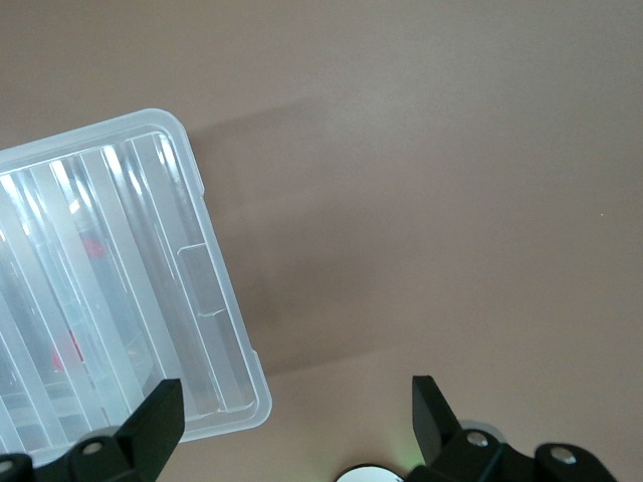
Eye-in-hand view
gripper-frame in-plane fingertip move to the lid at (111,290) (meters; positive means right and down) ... (-0.26, 0.04)
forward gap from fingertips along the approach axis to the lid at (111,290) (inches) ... 13
